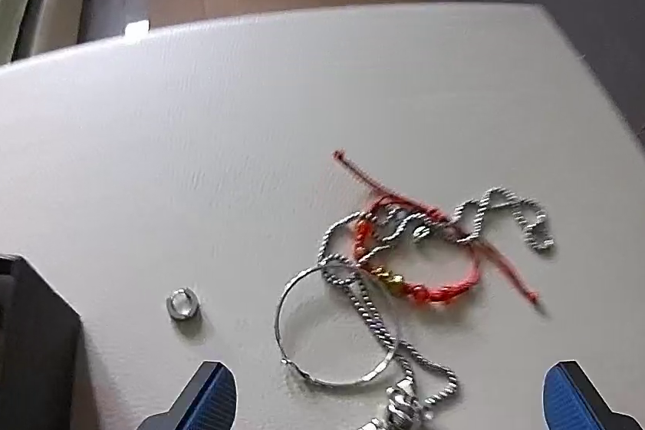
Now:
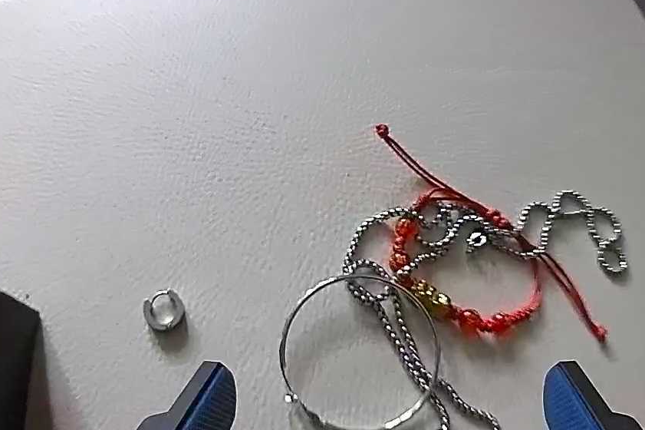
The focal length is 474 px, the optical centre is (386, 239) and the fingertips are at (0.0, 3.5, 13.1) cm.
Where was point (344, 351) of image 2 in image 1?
[324, 323]
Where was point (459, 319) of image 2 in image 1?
[412, 293]
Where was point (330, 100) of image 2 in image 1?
[297, 134]
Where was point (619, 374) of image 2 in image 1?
[555, 331]
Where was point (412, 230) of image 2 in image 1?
[369, 229]
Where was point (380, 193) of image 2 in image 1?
[343, 202]
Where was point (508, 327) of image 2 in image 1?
[452, 297]
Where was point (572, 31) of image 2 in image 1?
[495, 57]
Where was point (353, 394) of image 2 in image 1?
[334, 356]
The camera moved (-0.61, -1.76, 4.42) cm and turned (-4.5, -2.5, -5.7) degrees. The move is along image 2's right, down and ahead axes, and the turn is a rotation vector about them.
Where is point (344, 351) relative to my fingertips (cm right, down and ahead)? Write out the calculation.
Match in image 1: (324, 323)
Lens distortion: small
With the camera's turn undone = (324, 323) rotated by (4.5, 2.5, 5.7) degrees = (339, 279)
Parallax in y = 279 - 351 = -72 px
Pixels from centre = 279 - 239 = 40 px
Depth = (focal length · move down - pixels from centre · move ahead) / parallax = (474 · (-1.76) - 40 · 4.42) / (-72) = (-834.24 - 176.8) / (-72) = -1011.04 / (-72) = 14.0 cm
Right of the camera = (x - centre x) · depth / focal length = (344 - 386) · 14.0 / 474 = -1.2 cm
Down from the camera = (y - centre y) · depth / focal length = (351 - 239) · 14.0 / 474 = 3.3 cm
From the fingertips = (right, down, depth) - fingertips = (-1.2, 3.3, 14.0) - (0.0, 3.5, 13.1) = (-1.2, -0.2, 0.9) cm
Between the fingers? maybe
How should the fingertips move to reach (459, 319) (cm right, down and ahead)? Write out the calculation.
Match in image 1: (412, 293)
Lens distortion: small
With the camera's turn undone = (412, 293) rotated by (4.5, 2.5, 5.7) degrees = (429, 259)
Parallax in y = 259 - 319 = -60 px
Pixels from centre = 259 - 239 = 20 px
Depth = (focal length · move down - pixels from centre · move ahead) / parallax = (474 · (-1.76) - 20 · 4.42) / (-60) = (-834.24 - 88.4) / (-60) = -922.64 / (-60) = 15.4 cm
Right of the camera = (x - centre x) · depth / focal length = (459 - 386) · 15.4 / 474 = 2.4 cm
Down from the camera = (y - centre y) · depth / focal length = (319 - 239) · 15.4 / 474 = 2.6 cm
From the fingertips = (right, down, depth) - fingertips = (2.4, 2.6, 15.4) - (0.0, 3.5, 13.1) = (2.4, -0.9, 2.3) cm
Between the fingers? no
